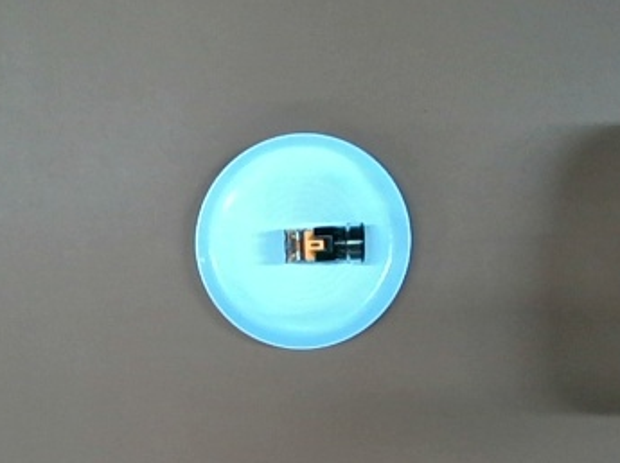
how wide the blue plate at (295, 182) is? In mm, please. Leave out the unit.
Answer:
186
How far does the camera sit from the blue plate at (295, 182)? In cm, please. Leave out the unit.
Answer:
60.7
